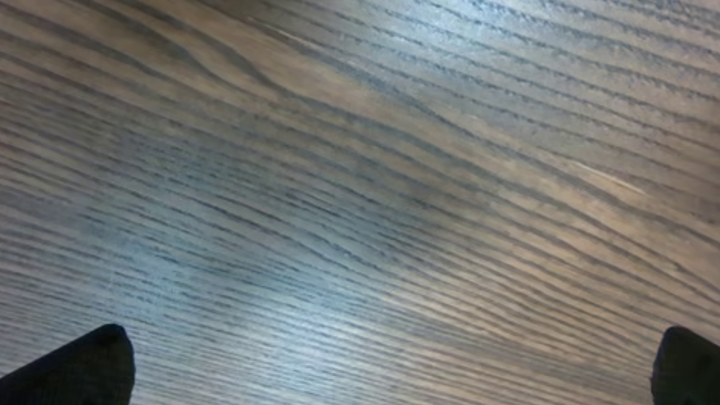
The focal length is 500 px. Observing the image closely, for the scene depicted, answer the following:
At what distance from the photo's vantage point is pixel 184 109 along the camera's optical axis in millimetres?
143

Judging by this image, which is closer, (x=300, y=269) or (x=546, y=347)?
(x=300, y=269)

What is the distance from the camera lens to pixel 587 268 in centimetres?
17.7

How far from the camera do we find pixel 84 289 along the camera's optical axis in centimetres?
16.7

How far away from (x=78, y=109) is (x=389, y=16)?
91 millimetres

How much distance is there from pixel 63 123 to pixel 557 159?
149mm

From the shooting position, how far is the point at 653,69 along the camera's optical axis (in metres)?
0.147

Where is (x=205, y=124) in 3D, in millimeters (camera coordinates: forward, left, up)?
(146, 45, 23)

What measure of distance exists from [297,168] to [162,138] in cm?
4.0

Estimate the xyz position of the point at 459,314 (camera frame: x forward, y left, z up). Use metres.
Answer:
(0.182, -0.036, -0.041)

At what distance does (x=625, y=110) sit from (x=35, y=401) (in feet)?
0.533

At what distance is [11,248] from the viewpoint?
0.158 m

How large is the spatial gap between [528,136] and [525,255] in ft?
0.145

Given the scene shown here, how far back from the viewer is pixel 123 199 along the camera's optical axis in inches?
6.06

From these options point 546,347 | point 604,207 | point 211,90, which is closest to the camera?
point 211,90

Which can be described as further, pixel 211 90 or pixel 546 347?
pixel 546 347

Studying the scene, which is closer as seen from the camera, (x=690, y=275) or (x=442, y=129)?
(x=442, y=129)

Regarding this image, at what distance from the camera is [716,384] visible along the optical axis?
0.237 feet

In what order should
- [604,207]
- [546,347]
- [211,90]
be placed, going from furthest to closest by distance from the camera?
[546,347]
[604,207]
[211,90]

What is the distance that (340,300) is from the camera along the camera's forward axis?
0.575ft

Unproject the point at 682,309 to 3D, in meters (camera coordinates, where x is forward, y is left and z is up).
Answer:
(0.189, -0.127, -0.042)

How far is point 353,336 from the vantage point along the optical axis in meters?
0.183

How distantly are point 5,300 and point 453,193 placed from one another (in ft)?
0.487
